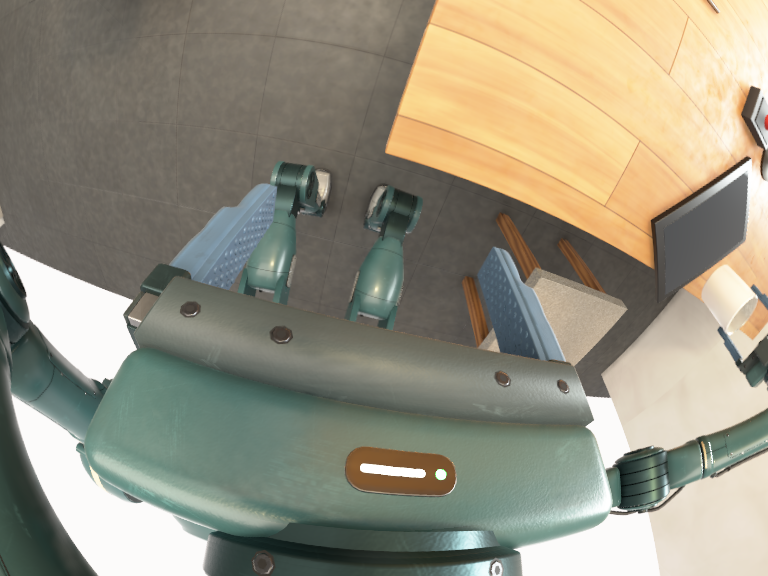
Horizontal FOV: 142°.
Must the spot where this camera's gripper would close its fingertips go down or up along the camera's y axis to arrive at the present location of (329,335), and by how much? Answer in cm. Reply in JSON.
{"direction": "down", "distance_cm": 3.8}

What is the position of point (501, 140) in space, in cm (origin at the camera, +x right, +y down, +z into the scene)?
(15.7, -19.6, 36.0)

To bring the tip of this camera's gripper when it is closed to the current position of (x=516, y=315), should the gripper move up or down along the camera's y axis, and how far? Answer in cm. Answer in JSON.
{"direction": "down", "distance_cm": 3.9}

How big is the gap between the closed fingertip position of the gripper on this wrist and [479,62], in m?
0.31

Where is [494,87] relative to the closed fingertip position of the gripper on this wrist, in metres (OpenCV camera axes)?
(0.138, -0.224, 0.165)

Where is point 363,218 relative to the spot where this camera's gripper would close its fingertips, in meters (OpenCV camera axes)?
(-0.086, -0.264, 1.128)

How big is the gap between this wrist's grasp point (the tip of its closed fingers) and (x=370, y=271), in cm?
55.2

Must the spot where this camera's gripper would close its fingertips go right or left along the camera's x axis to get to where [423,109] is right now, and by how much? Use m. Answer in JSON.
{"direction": "right", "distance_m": 0.049}

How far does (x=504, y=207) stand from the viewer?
3.979 feet

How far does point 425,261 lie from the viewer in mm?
1408

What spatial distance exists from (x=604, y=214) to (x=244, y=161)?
123.6cm

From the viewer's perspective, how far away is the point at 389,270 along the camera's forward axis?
706 mm

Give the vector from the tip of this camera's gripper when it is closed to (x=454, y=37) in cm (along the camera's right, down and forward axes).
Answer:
(8.4, -27.1, 12.8)

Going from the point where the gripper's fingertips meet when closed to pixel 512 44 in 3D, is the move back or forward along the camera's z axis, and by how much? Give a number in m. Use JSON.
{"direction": "forward", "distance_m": 0.125}

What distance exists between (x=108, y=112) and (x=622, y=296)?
9.734 ft

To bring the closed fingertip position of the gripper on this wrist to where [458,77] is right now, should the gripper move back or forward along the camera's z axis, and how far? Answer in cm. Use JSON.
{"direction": "forward", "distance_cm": 16.2}

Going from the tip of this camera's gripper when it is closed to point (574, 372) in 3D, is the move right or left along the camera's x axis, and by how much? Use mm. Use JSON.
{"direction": "right", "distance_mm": 55}

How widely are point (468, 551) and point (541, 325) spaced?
95 mm

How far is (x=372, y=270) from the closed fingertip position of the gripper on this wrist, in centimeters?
55.1

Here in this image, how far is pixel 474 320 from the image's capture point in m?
1.25
